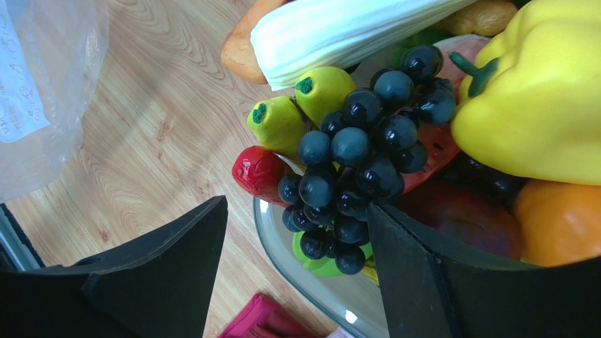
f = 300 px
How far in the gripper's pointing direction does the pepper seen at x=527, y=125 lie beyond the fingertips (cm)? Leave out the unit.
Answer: 1.6
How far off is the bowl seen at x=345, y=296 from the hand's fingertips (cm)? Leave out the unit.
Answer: 12.1
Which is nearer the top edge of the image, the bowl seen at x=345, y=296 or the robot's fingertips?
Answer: the robot's fingertips
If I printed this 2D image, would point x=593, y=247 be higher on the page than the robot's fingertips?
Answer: no
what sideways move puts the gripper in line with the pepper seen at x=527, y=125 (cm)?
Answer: 10.1 right
